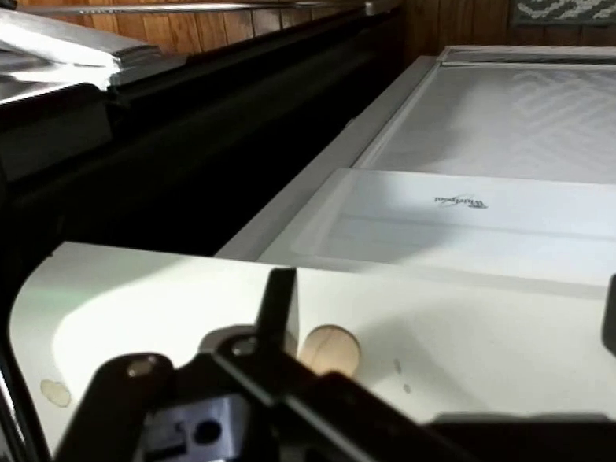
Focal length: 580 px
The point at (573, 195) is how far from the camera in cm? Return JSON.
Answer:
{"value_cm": 29.6}
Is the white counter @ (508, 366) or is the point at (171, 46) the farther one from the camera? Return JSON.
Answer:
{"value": "point at (171, 46)"}
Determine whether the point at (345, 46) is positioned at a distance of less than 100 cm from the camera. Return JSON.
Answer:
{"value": true}
